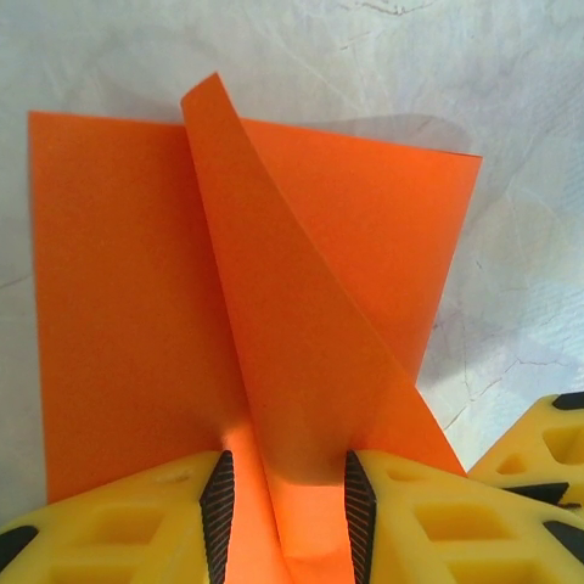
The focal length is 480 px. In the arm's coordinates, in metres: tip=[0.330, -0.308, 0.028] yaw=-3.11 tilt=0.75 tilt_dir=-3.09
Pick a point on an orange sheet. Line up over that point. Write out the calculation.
Orange sheet: pixel (240, 274)
Spot straight below the gripper: (287, 474)
Offset right in the picture: about -0.007 m
Offset up in the picture: about 0.043 m
Picture right, in the arm's axes = (cos(yaw), sin(yaw)) = (cos(-3.11), sin(-3.11)) = (-1.000, -0.032)
Picture up, in the arm's axes = (-sin(yaw), cos(yaw)) = (0.032, -1.000)
Move = offset right * picture right + offset up * picture up = -0.007 * (-1.000, -0.032) + 0.043 * (0.032, -1.000) = (0.008, -0.043) m
Goal = tip + move = (0.330, -0.308) + (0.008, -0.043) = (0.338, -0.351) m
Length of the move = sqrt(0.008^2 + (-0.043)^2) = 0.044 m
Lined up before moving (within 0.02 m)? 0.044 >= 0.02, so no
